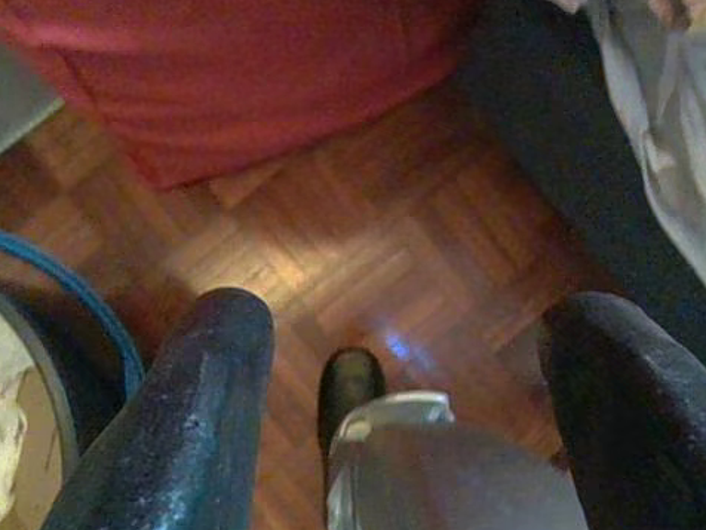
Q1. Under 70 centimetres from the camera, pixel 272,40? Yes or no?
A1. Yes

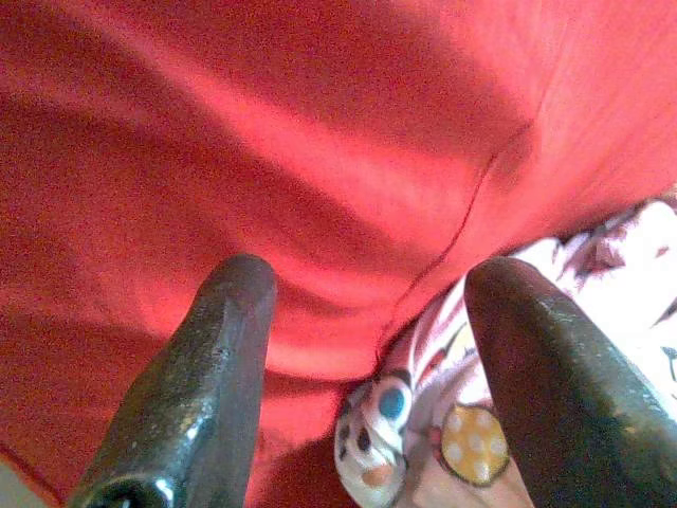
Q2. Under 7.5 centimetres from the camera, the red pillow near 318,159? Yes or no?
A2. No

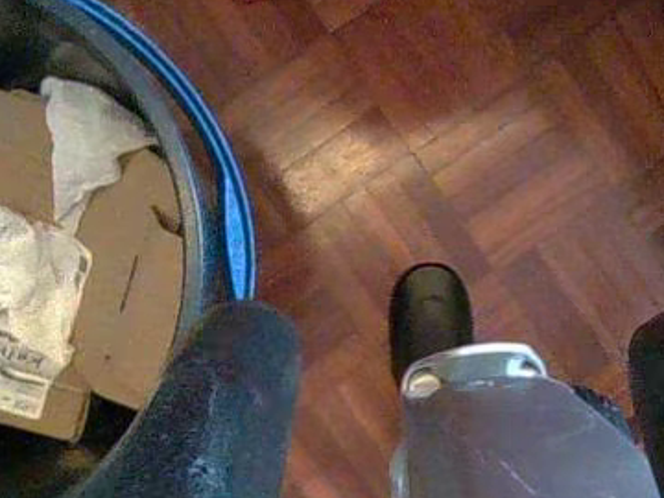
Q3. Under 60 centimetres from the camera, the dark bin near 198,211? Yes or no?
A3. Yes

